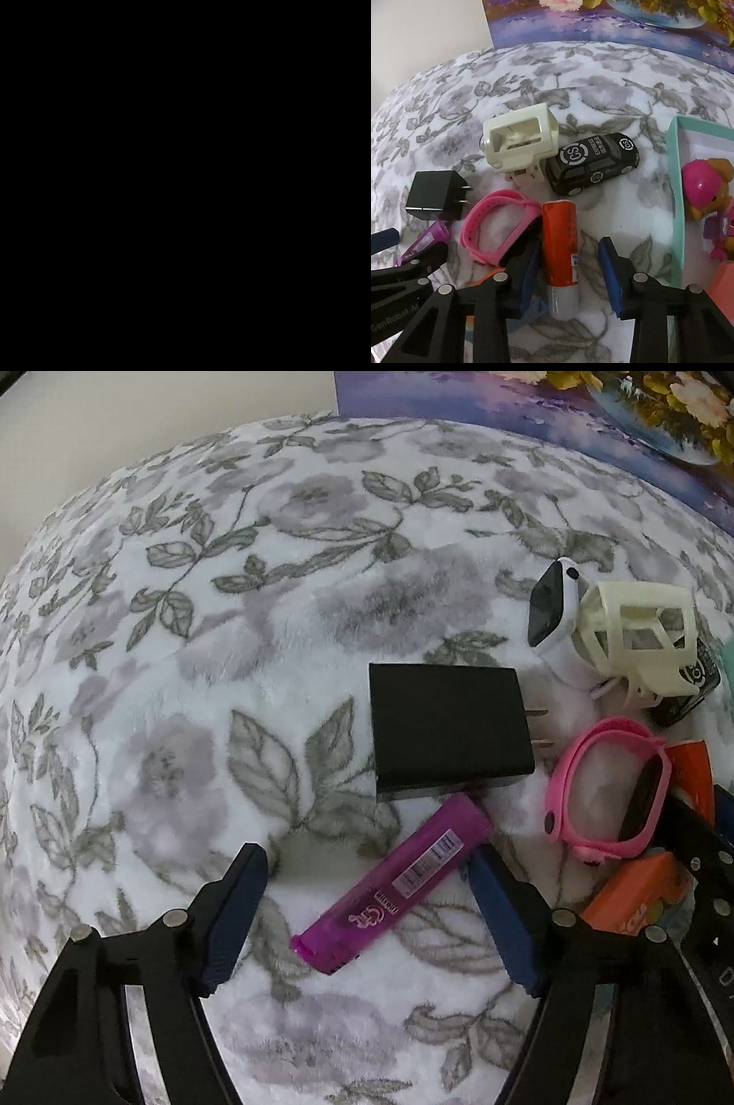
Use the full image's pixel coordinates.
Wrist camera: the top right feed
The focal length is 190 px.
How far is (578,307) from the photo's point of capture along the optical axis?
10.2 centimetres

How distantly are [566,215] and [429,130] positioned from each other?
0.238 meters

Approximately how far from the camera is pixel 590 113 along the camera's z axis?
175 mm

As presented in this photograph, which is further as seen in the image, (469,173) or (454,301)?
(469,173)

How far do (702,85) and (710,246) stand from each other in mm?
218

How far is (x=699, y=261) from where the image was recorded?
97 mm

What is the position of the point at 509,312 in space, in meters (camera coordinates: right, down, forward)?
(-0.018, 0.052, 0.061)

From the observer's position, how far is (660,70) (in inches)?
7.74

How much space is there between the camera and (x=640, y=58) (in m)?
0.215

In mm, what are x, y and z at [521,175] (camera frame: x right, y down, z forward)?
(-22, -4, 133)

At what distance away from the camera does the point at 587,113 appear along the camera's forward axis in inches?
6.94

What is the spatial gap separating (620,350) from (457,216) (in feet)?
0.541

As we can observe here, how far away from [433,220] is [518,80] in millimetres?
199

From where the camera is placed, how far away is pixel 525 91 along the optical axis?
211mm

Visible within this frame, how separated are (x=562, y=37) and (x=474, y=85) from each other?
0.175 m

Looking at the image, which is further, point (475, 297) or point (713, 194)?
point (713, 194)

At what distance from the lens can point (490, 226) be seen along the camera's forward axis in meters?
0.143

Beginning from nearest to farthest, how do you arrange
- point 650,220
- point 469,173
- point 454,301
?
1. point 454,301
2. point 650,220
3. point 469,173

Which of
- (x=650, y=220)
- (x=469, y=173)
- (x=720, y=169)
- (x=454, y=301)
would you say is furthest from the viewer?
(x=469, y=173)

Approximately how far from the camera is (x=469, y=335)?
90 millimetres

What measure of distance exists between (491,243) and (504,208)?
0.030 meters

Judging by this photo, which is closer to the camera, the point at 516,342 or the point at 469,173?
the point at 516,342

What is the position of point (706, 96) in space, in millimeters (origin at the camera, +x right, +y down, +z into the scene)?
(193, -115, 166)
